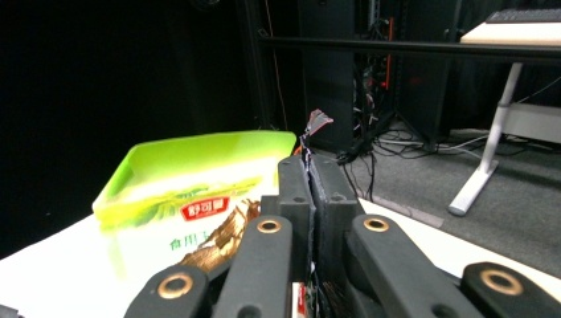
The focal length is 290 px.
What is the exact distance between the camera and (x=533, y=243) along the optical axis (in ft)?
3.628

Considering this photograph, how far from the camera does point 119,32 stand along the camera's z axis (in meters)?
1.008

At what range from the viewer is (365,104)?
5.665 ft

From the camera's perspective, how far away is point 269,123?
5.005ft

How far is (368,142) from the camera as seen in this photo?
5.824 feet

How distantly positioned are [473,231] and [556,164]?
0.756 meters

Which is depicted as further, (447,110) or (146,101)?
(447,110)

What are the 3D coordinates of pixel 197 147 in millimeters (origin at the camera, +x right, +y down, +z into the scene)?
(-62, -8, 217)

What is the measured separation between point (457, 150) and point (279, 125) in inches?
41.39

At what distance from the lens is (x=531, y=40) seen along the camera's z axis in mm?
776

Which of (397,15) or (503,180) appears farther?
(397,15)

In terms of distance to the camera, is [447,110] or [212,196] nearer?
[212,196]

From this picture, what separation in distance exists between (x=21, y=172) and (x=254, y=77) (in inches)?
37.94

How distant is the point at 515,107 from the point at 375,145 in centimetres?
73.8

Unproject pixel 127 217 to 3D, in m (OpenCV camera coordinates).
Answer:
(-0.112, 0.043, 0.210)

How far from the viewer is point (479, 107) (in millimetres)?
1724

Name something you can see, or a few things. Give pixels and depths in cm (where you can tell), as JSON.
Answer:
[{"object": "green bag", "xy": [192, 192], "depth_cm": 22.8}, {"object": "packet", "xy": [318, 121]}]

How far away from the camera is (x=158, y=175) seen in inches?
8.25
